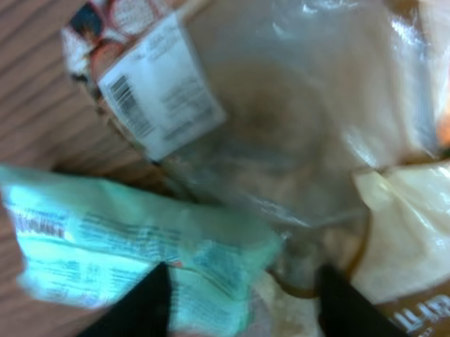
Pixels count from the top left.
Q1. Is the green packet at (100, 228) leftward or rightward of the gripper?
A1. Left.

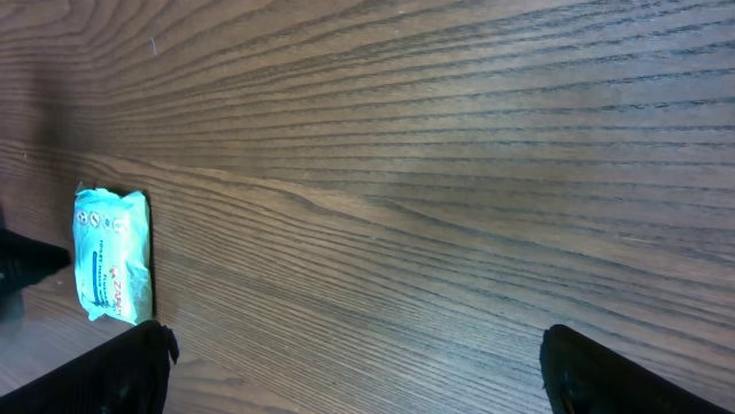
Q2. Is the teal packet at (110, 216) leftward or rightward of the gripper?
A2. Left.

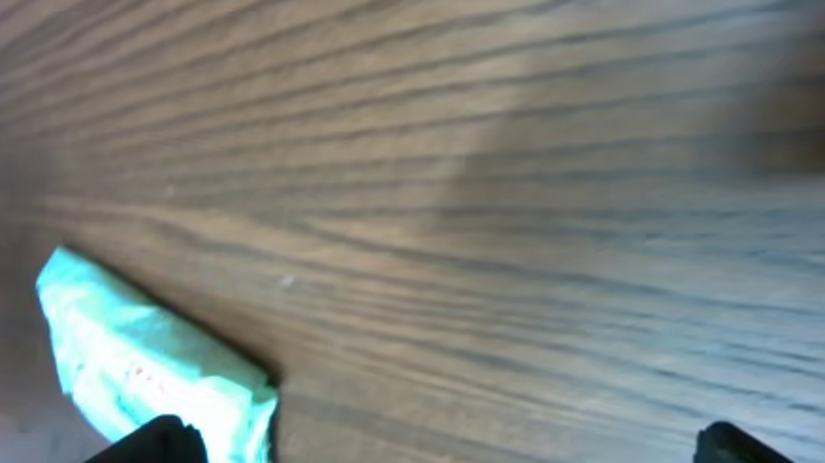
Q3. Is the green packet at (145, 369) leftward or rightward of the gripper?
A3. Left.

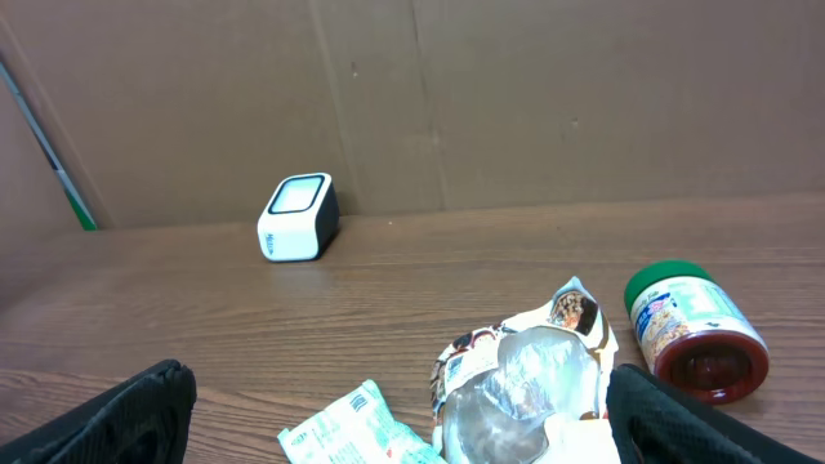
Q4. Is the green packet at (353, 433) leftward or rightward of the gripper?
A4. Left.

